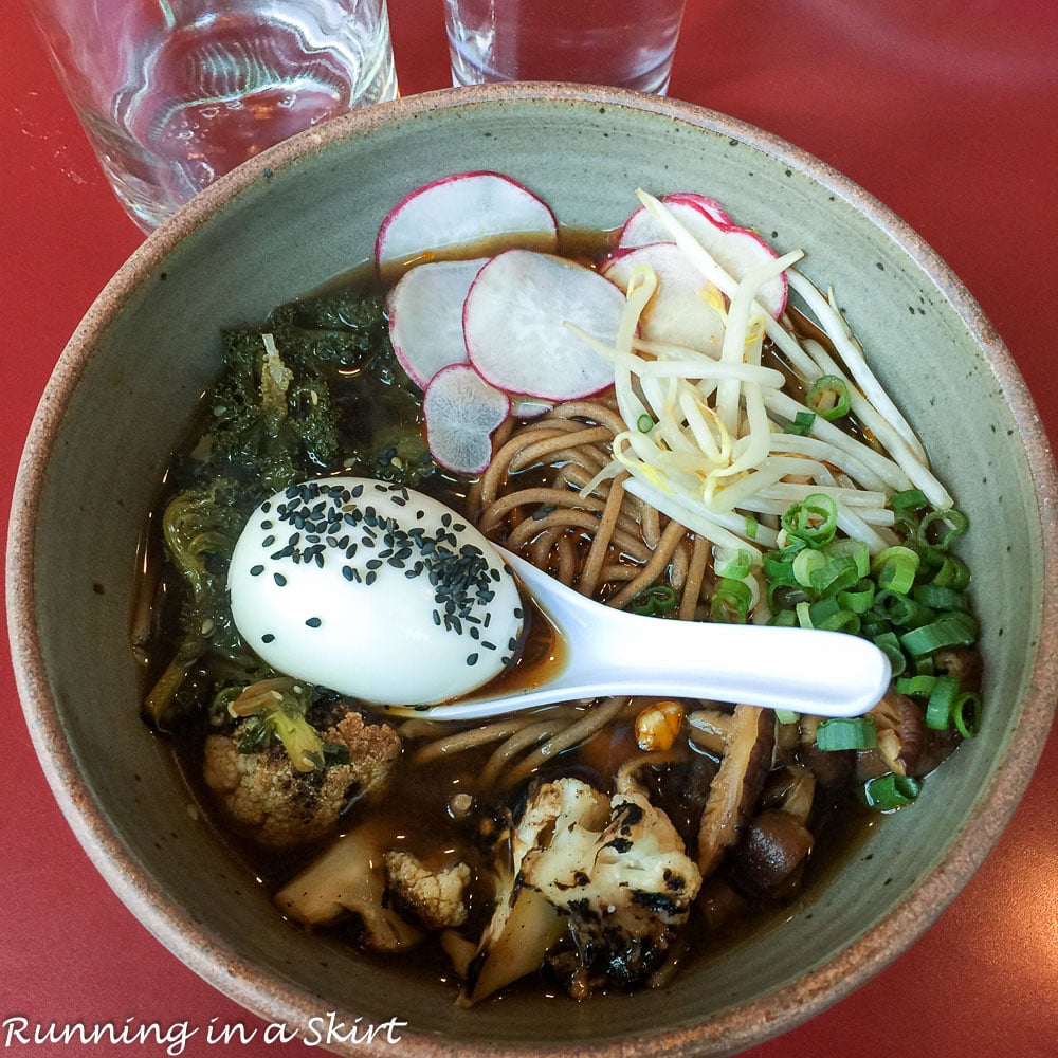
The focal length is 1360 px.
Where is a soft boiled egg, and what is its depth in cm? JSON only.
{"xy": [372, 591], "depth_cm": 25.3}
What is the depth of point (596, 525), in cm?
28.1
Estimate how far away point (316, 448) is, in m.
0.278
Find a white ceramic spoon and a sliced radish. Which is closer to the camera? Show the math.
White ceramic spoon: pixel (681, 663), depth ≈ 26.2 cm
Sliced radish: pixel (466, 220), depth ≈ 29.1 cm
Comparison: 26.2 < 29.1
Closer: white ceramic spoon
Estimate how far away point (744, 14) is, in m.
0.349
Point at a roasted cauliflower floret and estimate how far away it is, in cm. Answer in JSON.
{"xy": [587, 892], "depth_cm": 23.8}
